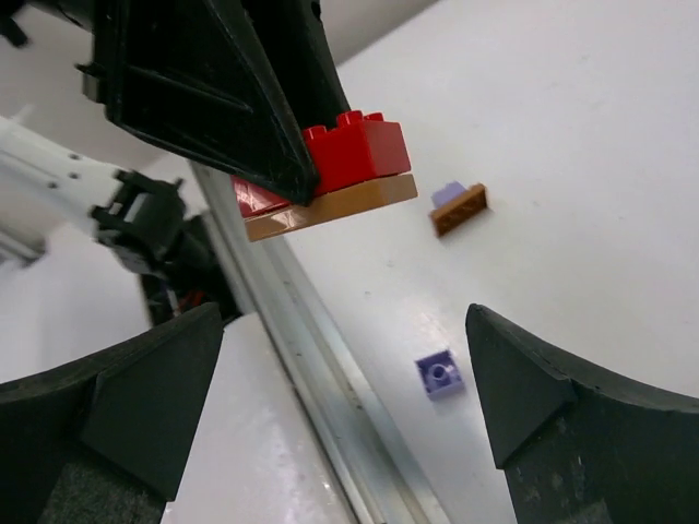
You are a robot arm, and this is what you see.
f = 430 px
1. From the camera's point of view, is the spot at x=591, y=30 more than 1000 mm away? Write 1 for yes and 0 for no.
0
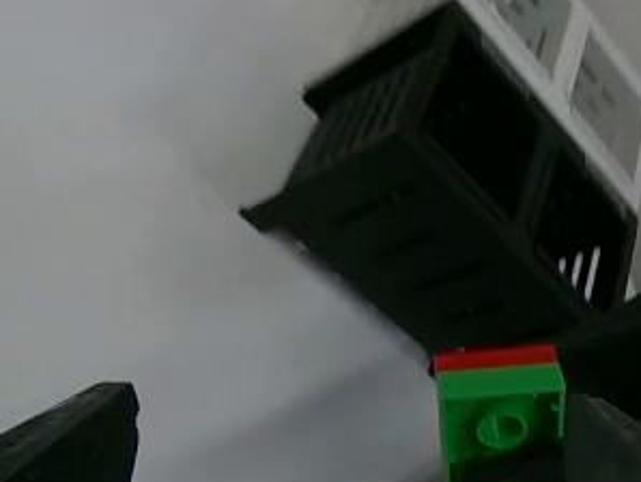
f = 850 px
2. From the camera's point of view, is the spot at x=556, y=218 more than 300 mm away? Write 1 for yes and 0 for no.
1
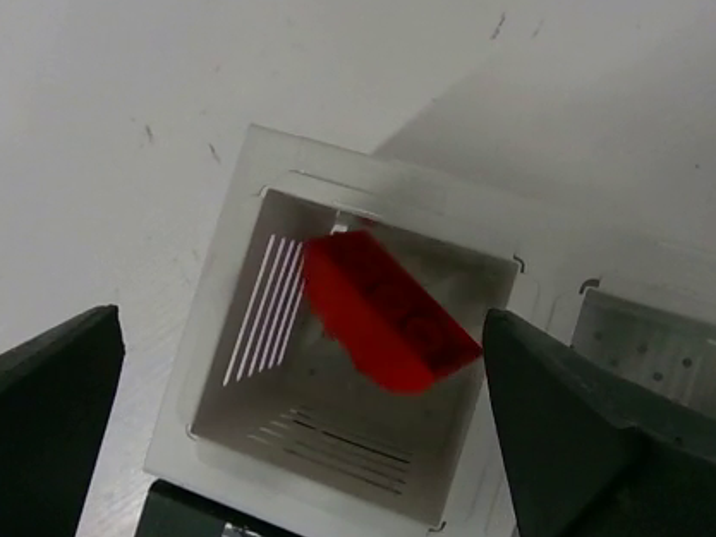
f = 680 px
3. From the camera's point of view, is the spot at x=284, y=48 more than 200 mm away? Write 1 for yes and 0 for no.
1
